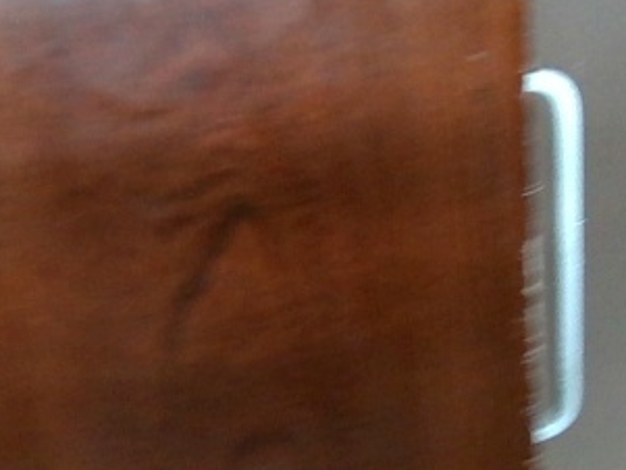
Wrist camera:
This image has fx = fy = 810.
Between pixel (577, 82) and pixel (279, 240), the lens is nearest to pixel (279, 240).
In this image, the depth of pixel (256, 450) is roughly 30 centimetres.
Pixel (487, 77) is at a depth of 27 centimetres.
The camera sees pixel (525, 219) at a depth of 29 centimetres.
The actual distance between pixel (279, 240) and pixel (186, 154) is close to 4 centimetres.
